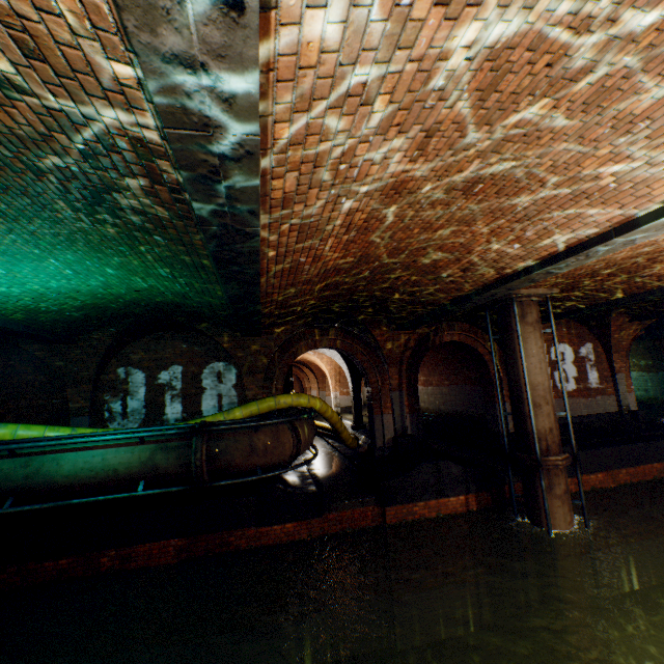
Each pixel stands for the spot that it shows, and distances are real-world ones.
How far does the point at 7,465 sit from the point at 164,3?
26.0ft

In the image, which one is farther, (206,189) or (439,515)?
(439,515)

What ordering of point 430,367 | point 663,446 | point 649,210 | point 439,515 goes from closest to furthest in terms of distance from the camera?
point 649,210 < point 439,515 < point 663,446 < point 430,367

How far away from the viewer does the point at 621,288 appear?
8.41 meters

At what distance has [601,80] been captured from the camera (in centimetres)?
243

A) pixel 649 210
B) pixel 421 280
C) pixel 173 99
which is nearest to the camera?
pixel 173 99

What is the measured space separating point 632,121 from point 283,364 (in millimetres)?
10028

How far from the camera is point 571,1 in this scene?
188cm

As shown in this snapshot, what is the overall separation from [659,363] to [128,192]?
22980mm

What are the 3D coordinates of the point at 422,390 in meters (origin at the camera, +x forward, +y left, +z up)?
(20.14, -5.51, -3.56)

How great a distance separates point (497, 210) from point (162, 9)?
400 cm

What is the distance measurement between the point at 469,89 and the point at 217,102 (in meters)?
1.79

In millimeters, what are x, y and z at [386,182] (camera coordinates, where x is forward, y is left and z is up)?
(3400, -558, 1535)

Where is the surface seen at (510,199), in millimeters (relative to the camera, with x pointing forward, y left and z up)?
(3984, -2148, 1588)

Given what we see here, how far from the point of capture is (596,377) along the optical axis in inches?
551

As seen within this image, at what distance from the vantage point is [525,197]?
155 inches

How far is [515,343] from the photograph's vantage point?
8844 mm

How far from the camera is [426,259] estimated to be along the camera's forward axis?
5.87 m

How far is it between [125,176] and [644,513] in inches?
633

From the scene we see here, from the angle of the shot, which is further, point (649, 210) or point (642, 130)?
point (649, 210)

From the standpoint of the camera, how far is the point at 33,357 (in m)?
9.95

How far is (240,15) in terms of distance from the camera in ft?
4.62

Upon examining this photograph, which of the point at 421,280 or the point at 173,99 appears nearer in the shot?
the point at 173,99
